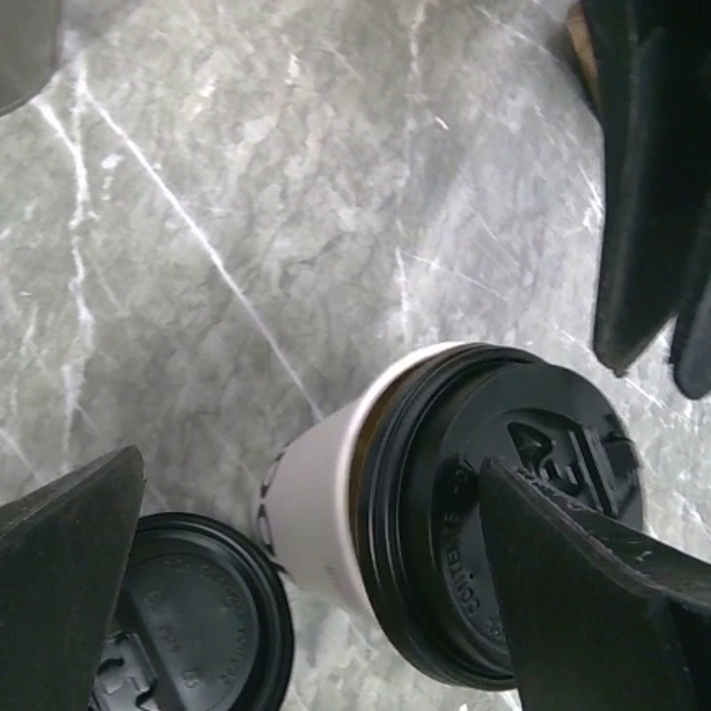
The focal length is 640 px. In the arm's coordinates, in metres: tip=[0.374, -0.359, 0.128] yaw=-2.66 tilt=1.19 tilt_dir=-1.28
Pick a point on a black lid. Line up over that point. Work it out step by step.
Black lid: at (196, 664)
Spot straight below the gripper: (201, 506)
Error right in the picture ≈ 0.001 m
Error up in the picture ≈ -0.057 m
Picture right, in the arm's axes = (cos(yaw), sin(yaw)) = (cos(-2.66), sin(-2.66)) = (-0.886, -0.463)
Picture up, in the arm's axes = (-sin(yaw), cos(yaw)) = (0.463, -0.886)
Move = error right · picture right + error up · picture up = 0.001 · (-0.886, -0.463) + (-0.057) · (0.463, -0.886) = (-0.027, 0.050) m
New position = tip + move = (0.374, -0.359) + (-0.027, 0.050) = (0.347, -0.309) m
Distance to move = √((-0.027)² + 0.050²) = 0.057 m
Lined up to begin with (within 0.02 m)? 0.057 ≥ 0.02, so no
